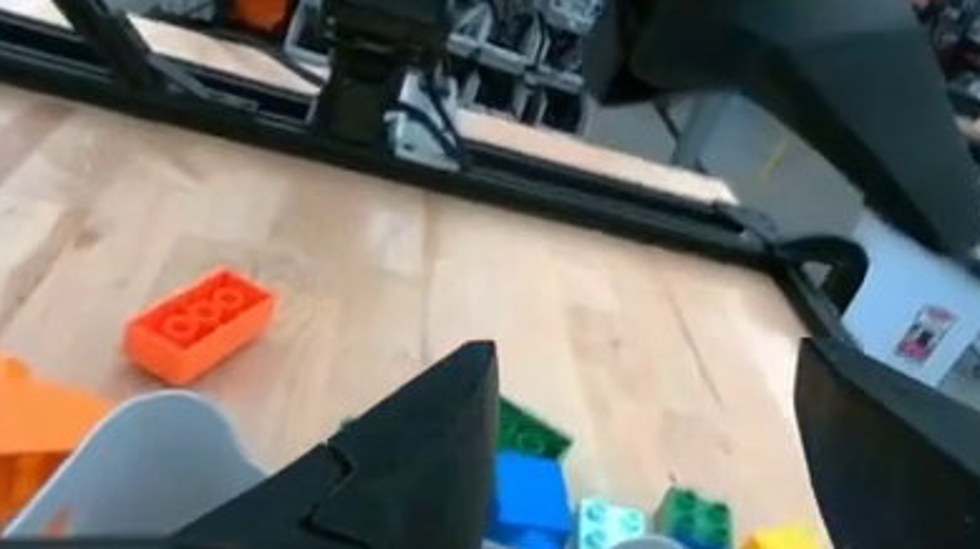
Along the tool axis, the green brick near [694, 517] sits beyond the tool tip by 20.5 cm.
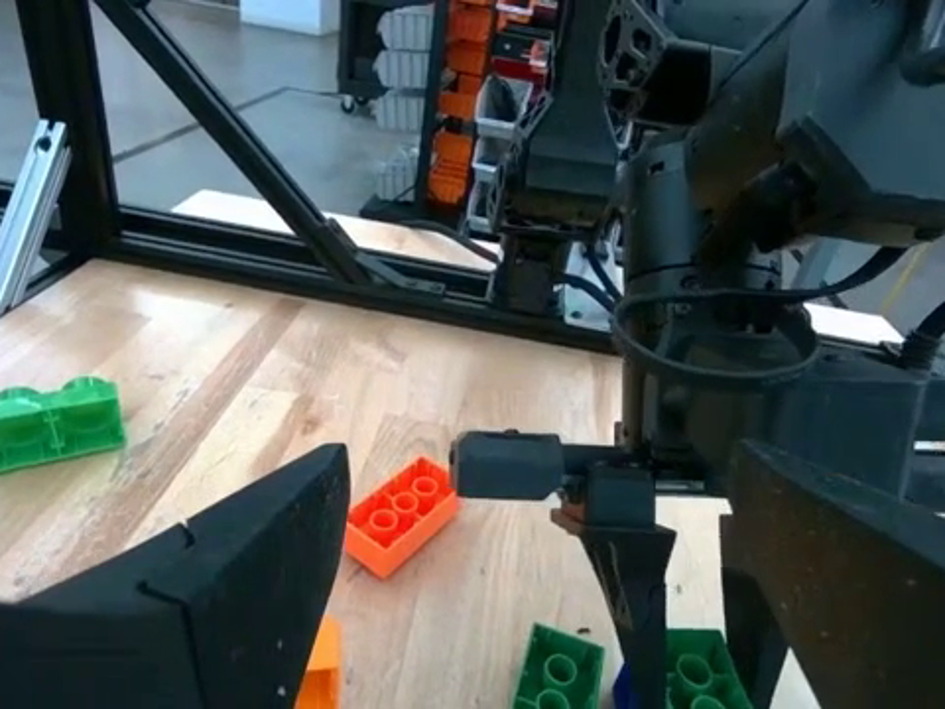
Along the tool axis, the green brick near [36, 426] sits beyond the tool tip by 19.3 cm.
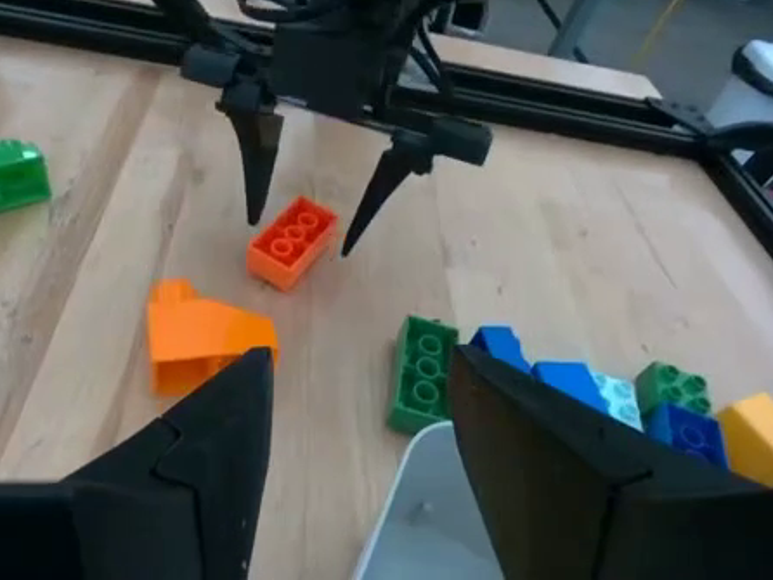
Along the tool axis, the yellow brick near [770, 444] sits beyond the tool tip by 14.9 cm.
